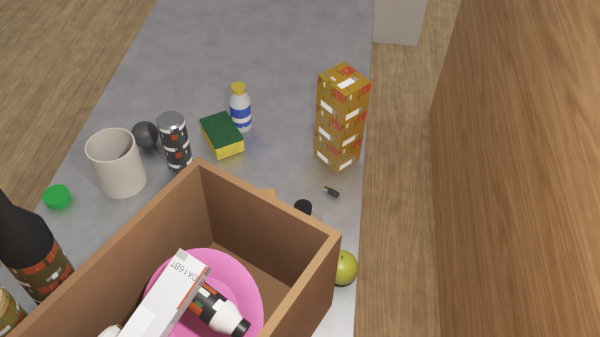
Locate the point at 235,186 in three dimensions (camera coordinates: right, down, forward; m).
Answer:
(-0.097, 0.026, 0.759)

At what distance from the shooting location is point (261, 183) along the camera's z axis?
3.418 ft

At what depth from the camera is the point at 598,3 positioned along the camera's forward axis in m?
0.861

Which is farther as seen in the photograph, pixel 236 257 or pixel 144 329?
pixel 236 257

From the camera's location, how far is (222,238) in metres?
0.911

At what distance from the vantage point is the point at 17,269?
2.418ft

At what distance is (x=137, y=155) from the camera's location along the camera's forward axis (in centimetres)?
97.8

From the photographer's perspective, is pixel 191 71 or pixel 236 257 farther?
pixel 191 71

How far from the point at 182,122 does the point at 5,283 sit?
418 millimetres

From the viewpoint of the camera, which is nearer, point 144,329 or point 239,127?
point 144,329

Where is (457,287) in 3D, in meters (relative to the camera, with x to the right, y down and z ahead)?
(0.485, 0.365, 1.562)

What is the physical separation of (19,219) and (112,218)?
0.280 m

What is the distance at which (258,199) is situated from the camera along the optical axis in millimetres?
746

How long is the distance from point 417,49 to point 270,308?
2.211m

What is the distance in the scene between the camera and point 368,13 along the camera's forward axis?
1464mm

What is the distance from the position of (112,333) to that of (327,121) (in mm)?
535

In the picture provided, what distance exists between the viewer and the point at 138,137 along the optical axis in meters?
1.062

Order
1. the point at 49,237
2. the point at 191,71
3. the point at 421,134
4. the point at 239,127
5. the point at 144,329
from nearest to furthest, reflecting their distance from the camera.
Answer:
the point at 144,329
the point at 49,237
the point at 239,127
the point at 191,71
the point at 421,134

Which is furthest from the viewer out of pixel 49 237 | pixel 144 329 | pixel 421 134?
pixel 421 134

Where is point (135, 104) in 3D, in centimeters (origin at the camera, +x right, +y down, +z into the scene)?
(-38.5, -15.0, 119.1)

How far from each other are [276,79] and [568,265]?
0.755 meters

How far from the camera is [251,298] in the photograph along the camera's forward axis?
28.16 inches

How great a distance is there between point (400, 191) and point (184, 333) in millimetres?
1499
